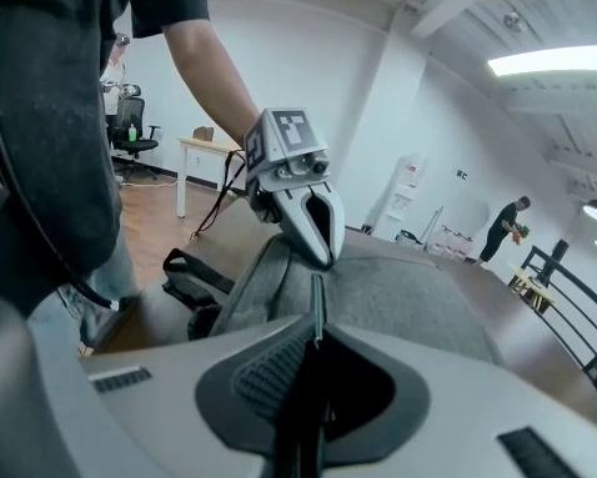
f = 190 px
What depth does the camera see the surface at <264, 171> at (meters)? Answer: 0.17 meters.
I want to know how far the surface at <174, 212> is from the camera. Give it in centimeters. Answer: 123 centimeters.
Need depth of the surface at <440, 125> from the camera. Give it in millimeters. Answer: 1828 millimeters.
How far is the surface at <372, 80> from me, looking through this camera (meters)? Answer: 1.57 meters.
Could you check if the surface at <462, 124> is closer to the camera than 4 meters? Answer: Yep.
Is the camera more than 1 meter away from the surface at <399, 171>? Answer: Yep.
